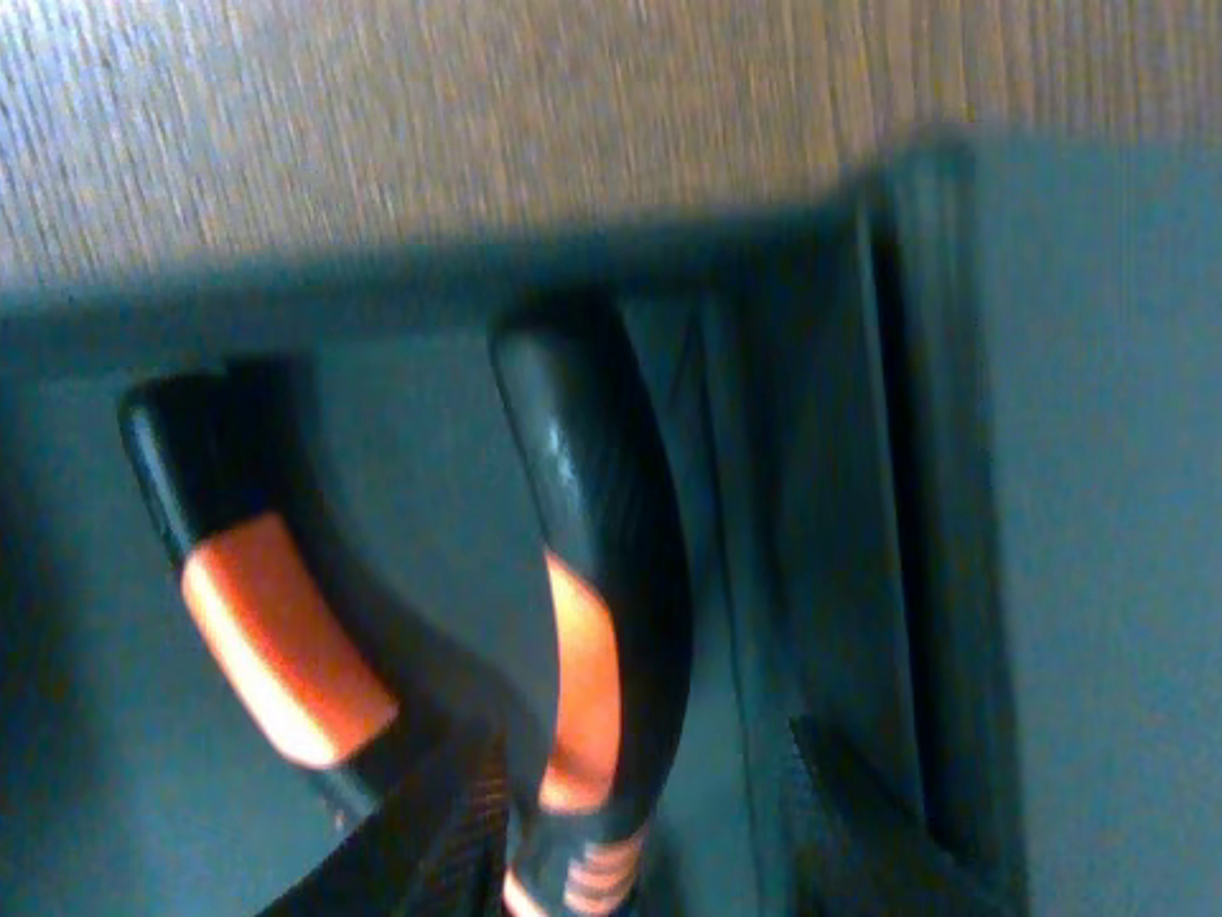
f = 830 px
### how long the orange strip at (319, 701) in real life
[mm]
42 millimetres

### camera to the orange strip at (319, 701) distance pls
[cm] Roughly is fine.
13 centimetres

